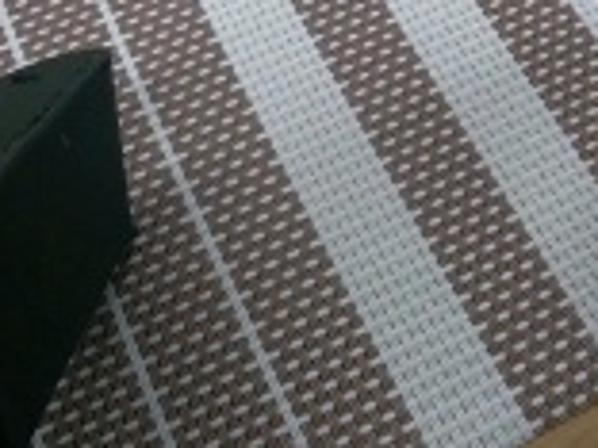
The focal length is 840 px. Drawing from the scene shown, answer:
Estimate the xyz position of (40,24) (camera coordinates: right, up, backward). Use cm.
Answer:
(-3.5, 2.7, -11.4)

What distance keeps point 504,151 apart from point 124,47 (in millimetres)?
52

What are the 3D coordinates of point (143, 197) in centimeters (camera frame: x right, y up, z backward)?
(-1.9, 0.4, -10.5)

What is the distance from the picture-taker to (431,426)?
0.093 metres

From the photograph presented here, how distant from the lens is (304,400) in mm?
95

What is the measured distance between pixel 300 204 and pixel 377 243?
0.011m

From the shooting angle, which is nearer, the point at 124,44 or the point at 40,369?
the point at 40,369

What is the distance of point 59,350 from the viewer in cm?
8.0

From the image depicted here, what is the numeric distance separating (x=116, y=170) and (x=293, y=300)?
0.083ft

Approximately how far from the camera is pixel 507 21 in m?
0.109

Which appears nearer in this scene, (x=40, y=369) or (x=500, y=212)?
(x=40, y=369)

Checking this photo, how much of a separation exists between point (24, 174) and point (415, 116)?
0.168 feet

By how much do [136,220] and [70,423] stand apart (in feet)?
0.079

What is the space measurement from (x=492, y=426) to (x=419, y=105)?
0.132 feet

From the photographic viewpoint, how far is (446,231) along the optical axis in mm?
100

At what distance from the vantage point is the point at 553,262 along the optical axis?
0.321ft

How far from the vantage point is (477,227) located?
0.100 metres

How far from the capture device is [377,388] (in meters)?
0.095

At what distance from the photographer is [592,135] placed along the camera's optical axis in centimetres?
10.3

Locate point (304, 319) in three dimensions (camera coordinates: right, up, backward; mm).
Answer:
(1, -11, -98)
